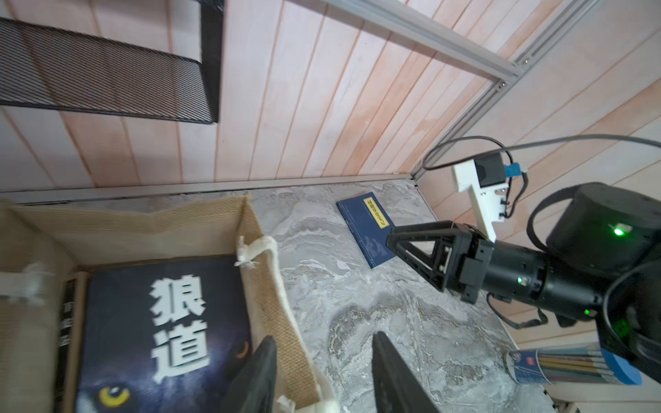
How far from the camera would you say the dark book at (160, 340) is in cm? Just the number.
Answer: 23.4
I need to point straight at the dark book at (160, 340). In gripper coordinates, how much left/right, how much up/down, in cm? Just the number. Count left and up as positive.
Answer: [16.6, -12.6]
